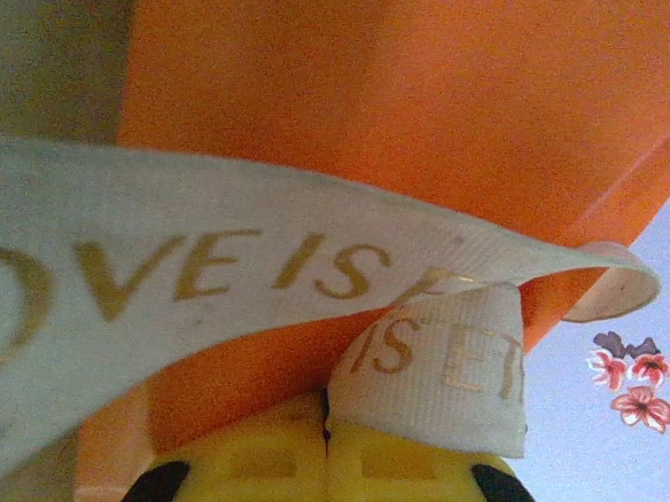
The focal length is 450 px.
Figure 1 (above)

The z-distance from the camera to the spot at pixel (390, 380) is 2.9 inches.
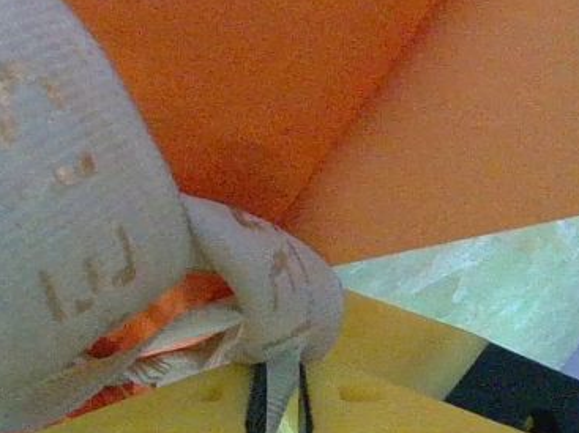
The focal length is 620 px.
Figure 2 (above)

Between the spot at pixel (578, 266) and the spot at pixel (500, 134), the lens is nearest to the spot at pixel (500, 134).
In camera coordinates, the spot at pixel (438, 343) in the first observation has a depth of 3.0 inches.
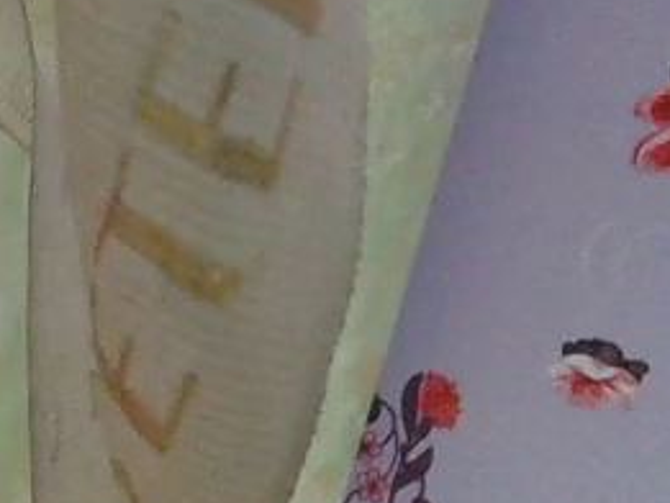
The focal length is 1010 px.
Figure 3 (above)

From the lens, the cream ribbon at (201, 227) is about 2.9 inches away.
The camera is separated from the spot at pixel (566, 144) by 21.6 inches.
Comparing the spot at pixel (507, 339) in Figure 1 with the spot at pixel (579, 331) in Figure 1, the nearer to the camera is the spot at pixel (507, 339) in Figure 1.
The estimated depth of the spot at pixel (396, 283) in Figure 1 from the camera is 2.9 inches.
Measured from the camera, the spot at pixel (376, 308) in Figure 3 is 19.2 inches away.
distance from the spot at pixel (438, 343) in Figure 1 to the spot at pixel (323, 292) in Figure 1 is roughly 0.9 inches
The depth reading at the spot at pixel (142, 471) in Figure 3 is 3.0 inches.
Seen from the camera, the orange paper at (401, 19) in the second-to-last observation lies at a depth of 2.9 inches.
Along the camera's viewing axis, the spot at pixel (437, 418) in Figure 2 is 2.9 inches out.
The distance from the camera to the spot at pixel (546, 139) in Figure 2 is 2.8 inches.
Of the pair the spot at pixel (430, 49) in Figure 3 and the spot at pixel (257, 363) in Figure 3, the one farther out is the spot at pixel (430, 49) in Figure 3.
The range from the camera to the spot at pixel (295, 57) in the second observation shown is 2.8 inches.
